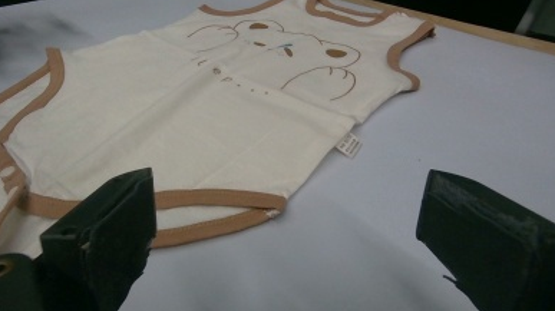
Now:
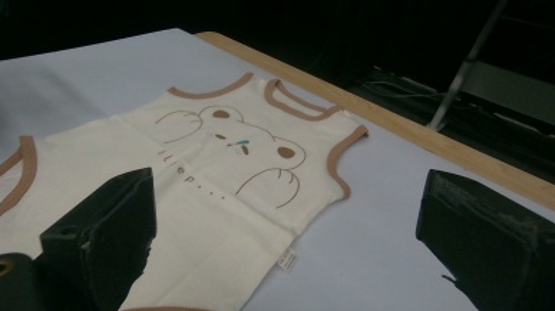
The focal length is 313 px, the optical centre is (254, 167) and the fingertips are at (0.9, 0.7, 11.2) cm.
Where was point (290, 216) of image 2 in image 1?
[348, 106]
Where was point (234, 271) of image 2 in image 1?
[285, 156]
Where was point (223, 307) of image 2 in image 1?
[273, 189]
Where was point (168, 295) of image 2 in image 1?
[207, 179]
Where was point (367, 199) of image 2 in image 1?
[442, 90]
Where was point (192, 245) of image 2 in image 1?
[233, 134]
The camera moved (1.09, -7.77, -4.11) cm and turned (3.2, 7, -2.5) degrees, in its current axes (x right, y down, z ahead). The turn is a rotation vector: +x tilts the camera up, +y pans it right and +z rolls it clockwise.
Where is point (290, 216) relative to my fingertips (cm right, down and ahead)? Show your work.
In image 1: (348, 106)
Lens distortion: small
Without the rotation = (348, 106) rotated by (-3.2, -7, 2.5) degrees = (309, 129)
Shift in y = 129 - 216 = -87 px
Pixels from centre = 129 - 167 = -38 px
Depth = (focal length * move down - pixels from centre * move ahead) / shift = (313 * (-7.77) - (-38) * (-4.11)) / (-87) = (-2432.01 - 156.18) / (-87) = -2588.19 / (-87) = 29.7 cm
Right of the camera = (x - centre x) * depth / focal length = (290 - 254) * 29.7 / 313 = 3.4 cm
Down from the camera = (y - centre y) * depth / focal length = (216 - 167) * 29.7 / 313 = 4.6 cm
From the fingertips = (right, down, depth) - fingertips = (3.4, 4.6, 29.7) - (0.9, 0.7, 11.2) = (2.5, 3.9, 18.5) cm
Would closing now pinch that exact spot? no
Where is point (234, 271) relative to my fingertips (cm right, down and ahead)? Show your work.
In image 1: (285, 156)
Lens distortion: small
Without the rotation = (285, 156) rotated by (-3.2, -7, 2.5) degrees = (247, 174)
Shift in y = 174 - 271 = -97 px
Pixels from centre = 174 - 167 = 7 px
Depth = (focal length * move down - pixels from centre * move ahead) / shift = (313 * (-7.77) - 7 * (-4.11)) / (-97) = (-2432.01 - (-28.77)) / (-97) = -2403.24 / (-97) = 24.8 cm
Right of the camera = (x - centre x) * depth / focal length = (234 - 254) * 24.8 / 313 = -1.6 cm
Down from the camera = (y - centre y) * depth / focal length = (271 - 167) * 24.8 / 313 = 8.2 cm
From the fingertips = (right, down, depth) - fingertips = (-1.6, 8.2, 24.8) - (0.9, 0.7, 11.2) = (-2.5, 7.5, 13.6) cm
Would closing now pinch that exact spot? no
